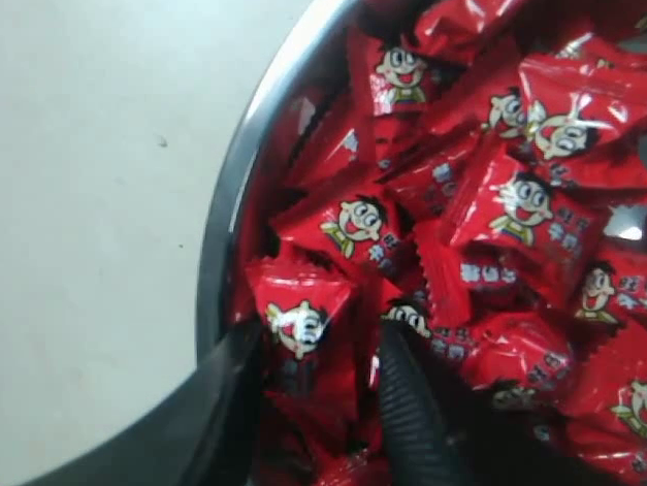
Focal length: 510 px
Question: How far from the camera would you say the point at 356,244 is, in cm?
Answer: Around 12.6 centimeters

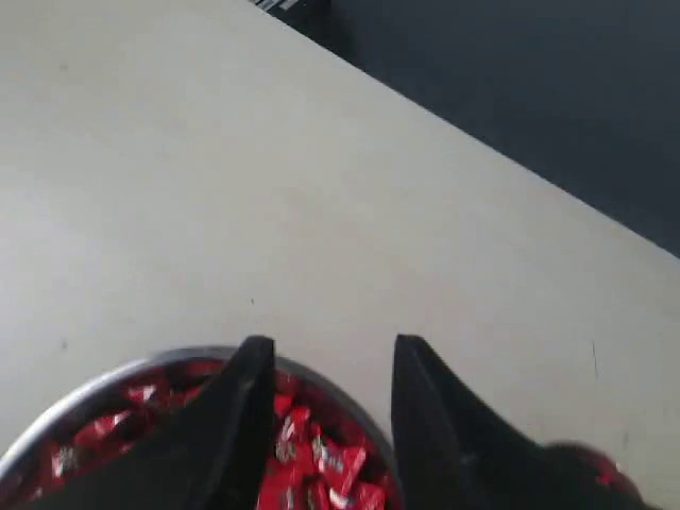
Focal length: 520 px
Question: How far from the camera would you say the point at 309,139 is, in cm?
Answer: Around 46.4 centimeters

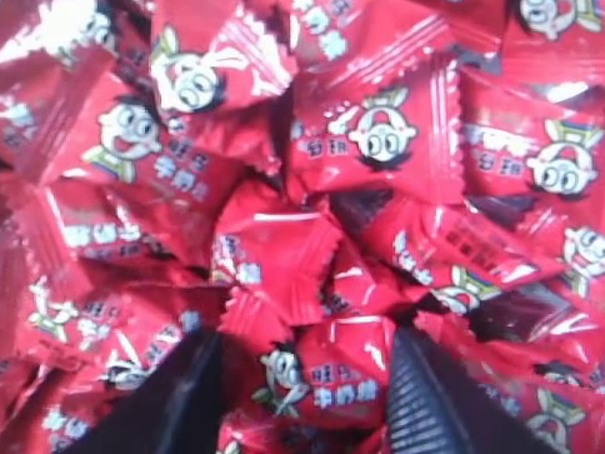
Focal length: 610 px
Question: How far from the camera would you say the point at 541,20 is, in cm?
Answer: Around 11.5 centimeters

